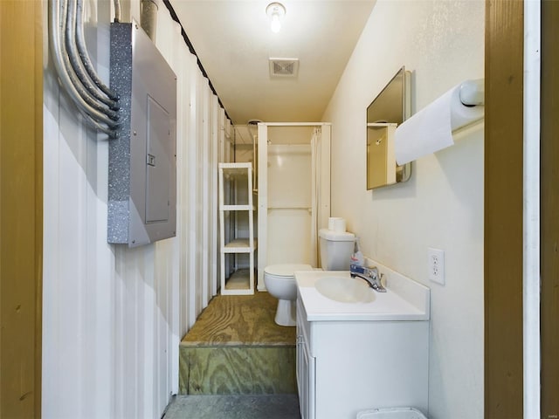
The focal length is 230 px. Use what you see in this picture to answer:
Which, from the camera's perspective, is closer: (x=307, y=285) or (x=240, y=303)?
(x=307, y=285)

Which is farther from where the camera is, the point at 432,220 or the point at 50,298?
the point at 432,220

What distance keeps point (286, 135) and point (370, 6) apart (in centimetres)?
219

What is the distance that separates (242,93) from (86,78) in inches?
79.0

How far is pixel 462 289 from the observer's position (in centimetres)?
77

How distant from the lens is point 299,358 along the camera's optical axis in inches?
52.9

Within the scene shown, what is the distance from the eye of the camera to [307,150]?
2949 millimetres

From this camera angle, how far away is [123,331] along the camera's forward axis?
98 cm

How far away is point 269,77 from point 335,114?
0.75 metres

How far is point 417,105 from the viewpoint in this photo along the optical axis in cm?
103

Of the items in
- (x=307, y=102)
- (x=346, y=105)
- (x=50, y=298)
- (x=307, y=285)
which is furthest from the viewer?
(x=307, y=102)

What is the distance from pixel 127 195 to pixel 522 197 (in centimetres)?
111

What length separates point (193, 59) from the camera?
6.06 feet

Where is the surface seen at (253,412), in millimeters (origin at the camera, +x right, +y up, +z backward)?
(-155, -1226, -1407)

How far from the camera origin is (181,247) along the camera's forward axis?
161 centimetres

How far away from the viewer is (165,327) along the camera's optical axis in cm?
140

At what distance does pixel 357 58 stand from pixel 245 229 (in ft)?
8.64

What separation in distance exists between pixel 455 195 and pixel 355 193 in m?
0.99

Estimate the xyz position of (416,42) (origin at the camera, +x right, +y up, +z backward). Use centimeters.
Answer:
(60, 74, -103)

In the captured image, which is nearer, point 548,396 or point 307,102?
point 548,396

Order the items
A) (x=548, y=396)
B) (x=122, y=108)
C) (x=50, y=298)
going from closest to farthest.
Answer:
(x=548, y=396) → (x=50, y=298) → (x=122, y=108)

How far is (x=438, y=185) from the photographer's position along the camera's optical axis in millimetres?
883

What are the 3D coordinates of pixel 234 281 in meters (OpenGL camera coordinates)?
(-0.56, -0.89, -2.88)
